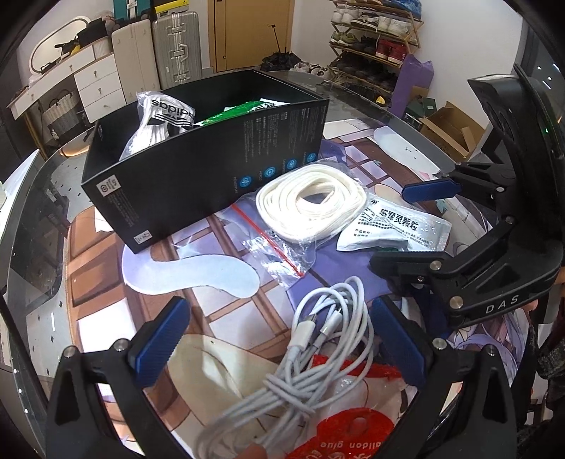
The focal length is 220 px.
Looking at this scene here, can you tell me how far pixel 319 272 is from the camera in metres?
0.141

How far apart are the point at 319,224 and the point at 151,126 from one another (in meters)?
0.142

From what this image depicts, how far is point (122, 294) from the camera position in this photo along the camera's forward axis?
119 mm

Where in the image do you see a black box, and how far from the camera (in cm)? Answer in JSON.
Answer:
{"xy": [197, 176], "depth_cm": 12.8}

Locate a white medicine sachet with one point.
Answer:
(395, 229)

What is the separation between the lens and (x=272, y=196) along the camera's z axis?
15.8 centimetres

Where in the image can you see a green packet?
(240, 111)

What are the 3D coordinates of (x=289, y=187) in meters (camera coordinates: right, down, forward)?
(0.006, -0.035, 0.160)

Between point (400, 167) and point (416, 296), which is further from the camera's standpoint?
point (400, 167)

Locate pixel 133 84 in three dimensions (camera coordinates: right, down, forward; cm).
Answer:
(-109.2, -110.5, 102.3)

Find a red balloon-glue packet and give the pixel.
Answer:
[346,434]

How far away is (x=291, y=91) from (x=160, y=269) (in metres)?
0.179

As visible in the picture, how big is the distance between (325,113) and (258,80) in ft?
0.338

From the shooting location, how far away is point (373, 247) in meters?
0.155

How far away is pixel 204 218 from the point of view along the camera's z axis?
159 mm

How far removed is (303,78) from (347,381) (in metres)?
0.584

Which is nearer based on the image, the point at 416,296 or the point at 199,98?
the point at 416,296

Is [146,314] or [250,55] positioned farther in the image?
[250,55]

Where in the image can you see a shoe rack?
[374, 42]

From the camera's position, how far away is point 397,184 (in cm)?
20.1

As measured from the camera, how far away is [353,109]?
317mm

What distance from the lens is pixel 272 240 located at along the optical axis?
150 mm
